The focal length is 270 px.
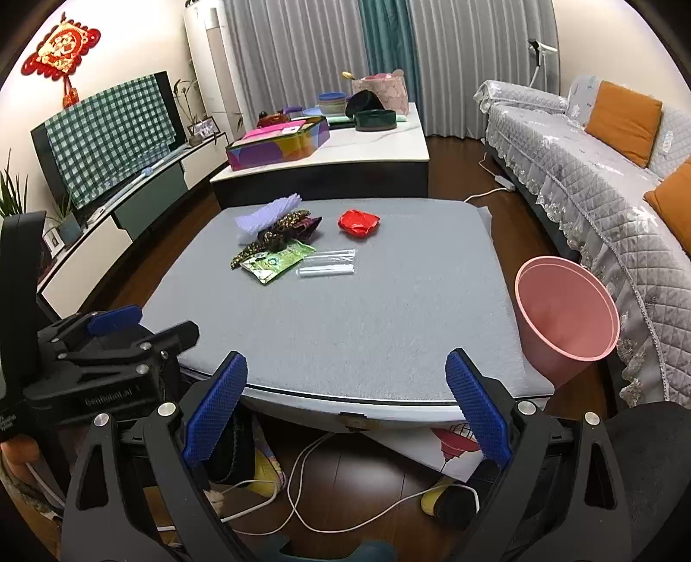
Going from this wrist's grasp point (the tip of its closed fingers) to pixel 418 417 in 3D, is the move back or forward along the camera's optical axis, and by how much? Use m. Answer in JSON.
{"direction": "forward", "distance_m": 0.130}

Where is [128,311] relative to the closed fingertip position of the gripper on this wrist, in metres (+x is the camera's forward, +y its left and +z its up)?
(0.047, 0.195, 0.011)

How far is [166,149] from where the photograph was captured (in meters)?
1.310

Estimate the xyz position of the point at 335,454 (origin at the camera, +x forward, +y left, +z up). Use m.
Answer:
(0.487, 0.022, -0.368)

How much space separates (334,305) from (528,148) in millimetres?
1136

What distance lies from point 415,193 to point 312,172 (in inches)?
9.63

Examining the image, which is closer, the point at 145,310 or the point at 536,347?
the point at 536,347

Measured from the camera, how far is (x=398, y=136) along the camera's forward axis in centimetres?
67.1

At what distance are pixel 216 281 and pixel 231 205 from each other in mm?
327

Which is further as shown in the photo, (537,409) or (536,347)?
(536,347)

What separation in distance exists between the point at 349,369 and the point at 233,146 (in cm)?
64.1

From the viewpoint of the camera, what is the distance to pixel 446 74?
1.561 m

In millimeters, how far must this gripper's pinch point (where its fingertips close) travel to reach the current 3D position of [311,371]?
205

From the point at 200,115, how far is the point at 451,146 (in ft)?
6.745

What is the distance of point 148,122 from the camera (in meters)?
1.101

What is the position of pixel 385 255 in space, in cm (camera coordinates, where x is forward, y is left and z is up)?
(45.0, -6.9, 4.9)

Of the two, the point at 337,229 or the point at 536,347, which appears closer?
the point at 536,347

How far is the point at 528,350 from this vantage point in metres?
0.351

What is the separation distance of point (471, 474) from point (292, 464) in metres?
0.385

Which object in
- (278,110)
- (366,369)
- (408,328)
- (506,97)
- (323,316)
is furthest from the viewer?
(278,110)

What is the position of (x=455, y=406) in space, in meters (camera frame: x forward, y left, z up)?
(0.254, -0.122, -0.136)

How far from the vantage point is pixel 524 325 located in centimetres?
35.2

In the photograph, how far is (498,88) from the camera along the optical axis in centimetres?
117.1

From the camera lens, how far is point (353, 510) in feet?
1.279

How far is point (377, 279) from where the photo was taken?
413mm

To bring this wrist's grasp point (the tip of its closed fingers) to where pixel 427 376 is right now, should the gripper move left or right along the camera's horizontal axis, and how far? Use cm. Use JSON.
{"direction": "right", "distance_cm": 9.5}

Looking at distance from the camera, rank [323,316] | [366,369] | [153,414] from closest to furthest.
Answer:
[153,414] < [366,369] < [323,316]
